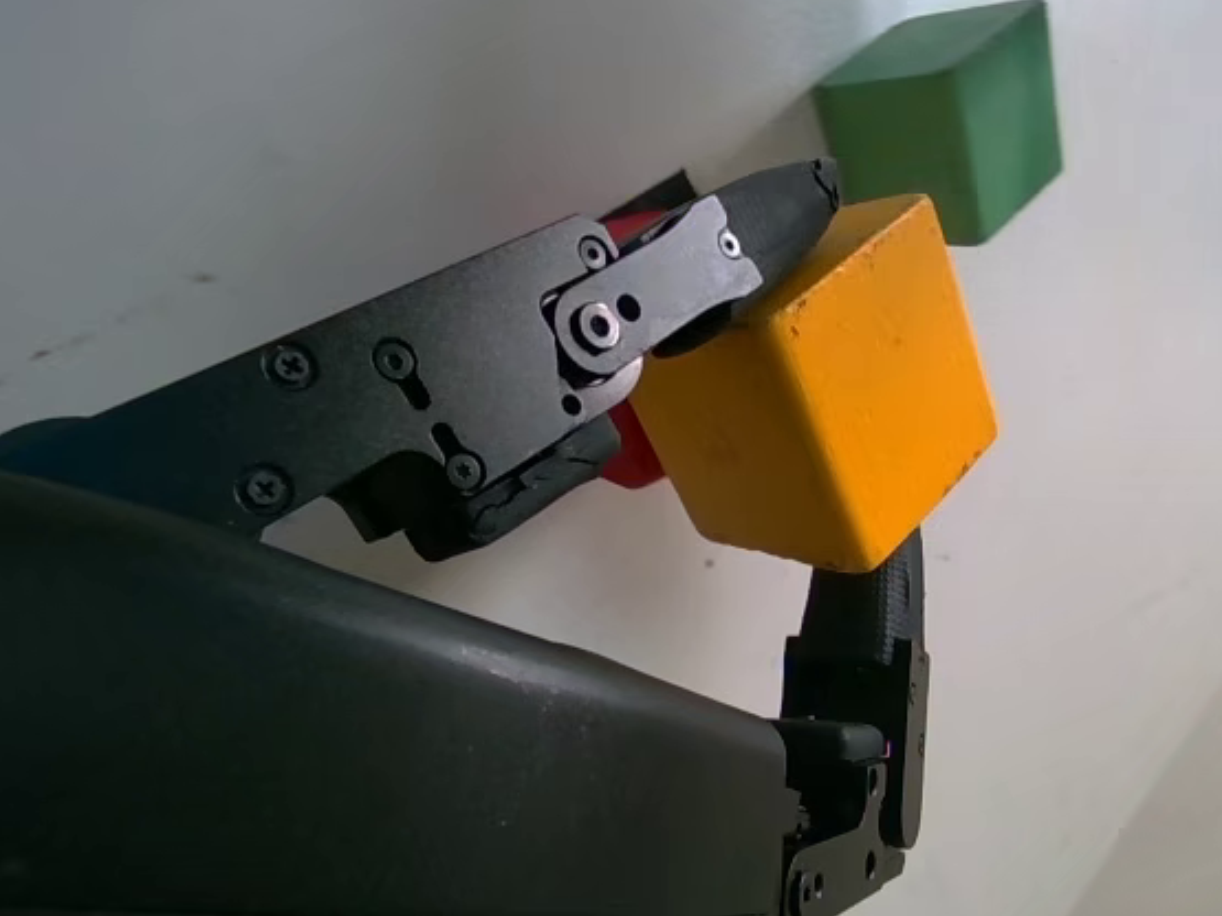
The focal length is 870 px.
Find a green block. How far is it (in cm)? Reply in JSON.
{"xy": [943, 108], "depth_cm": 21.5}
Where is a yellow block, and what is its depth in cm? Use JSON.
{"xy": [820, 423], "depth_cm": 13.0}
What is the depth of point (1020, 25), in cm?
21.4
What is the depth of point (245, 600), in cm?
5.4
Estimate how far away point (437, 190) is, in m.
0.187
